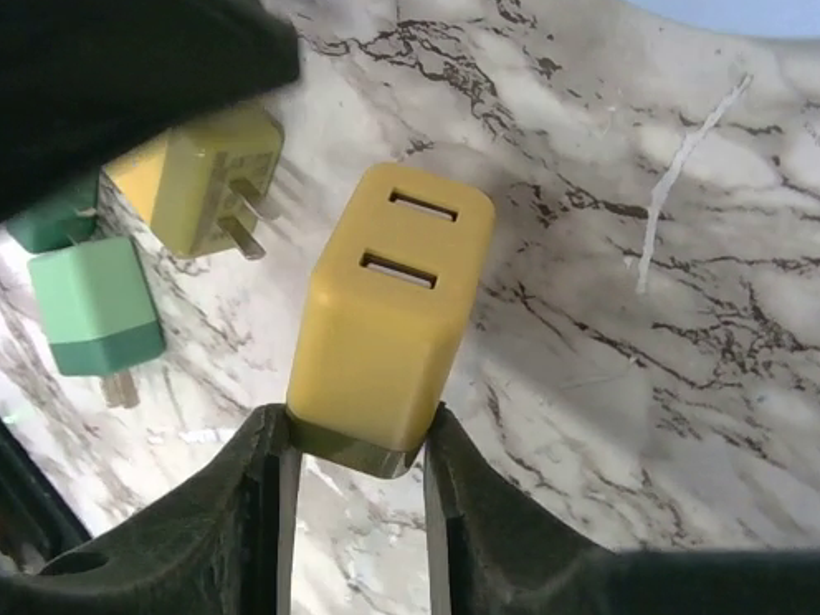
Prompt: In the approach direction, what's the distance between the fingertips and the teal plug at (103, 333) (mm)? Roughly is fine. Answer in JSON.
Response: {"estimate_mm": 77}

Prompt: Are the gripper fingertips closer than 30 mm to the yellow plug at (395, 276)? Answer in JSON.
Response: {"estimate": false}

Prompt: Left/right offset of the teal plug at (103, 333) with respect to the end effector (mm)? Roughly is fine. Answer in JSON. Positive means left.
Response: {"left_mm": 93}

